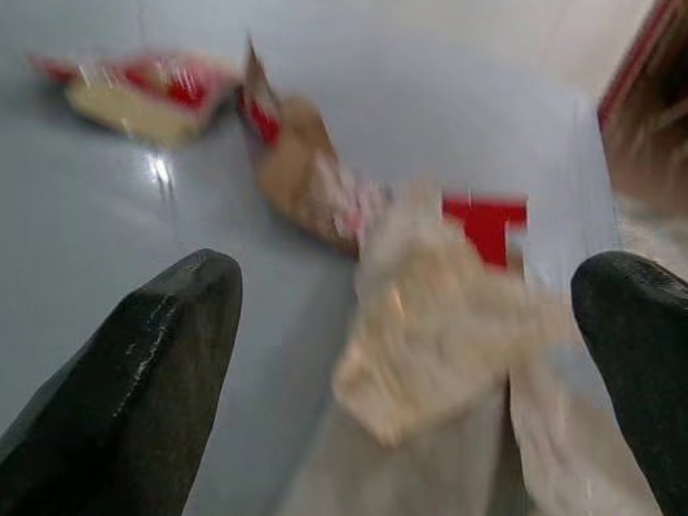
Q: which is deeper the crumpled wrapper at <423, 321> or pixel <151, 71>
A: pixel <151, 71>
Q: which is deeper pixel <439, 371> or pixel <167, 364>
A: pixel <439, 371>
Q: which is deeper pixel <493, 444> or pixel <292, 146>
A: pixel <292, 146>
